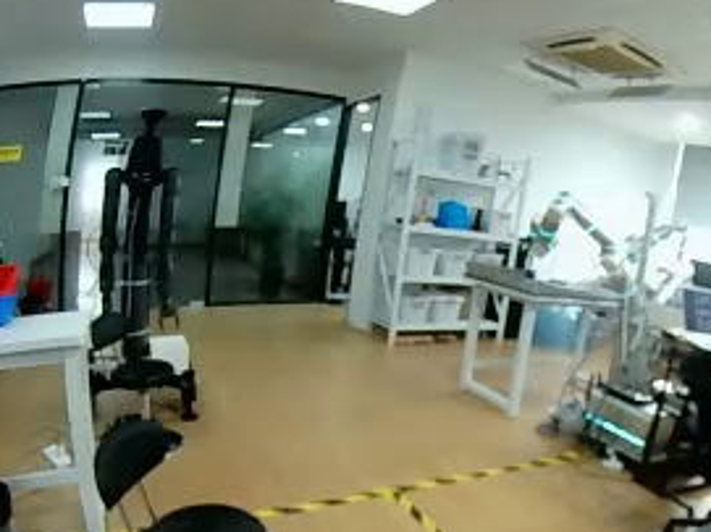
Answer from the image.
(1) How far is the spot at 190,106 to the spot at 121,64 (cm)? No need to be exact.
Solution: approx. 85 cm
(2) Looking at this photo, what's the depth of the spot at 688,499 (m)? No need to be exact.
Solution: approx. 2.07 m
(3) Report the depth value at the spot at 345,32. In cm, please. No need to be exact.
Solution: approx. 424 cm
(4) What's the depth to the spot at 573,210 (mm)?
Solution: approx. 2690 mm
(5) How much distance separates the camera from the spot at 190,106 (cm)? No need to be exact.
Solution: approx. 510 cm
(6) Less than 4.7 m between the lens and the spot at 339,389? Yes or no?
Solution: yes
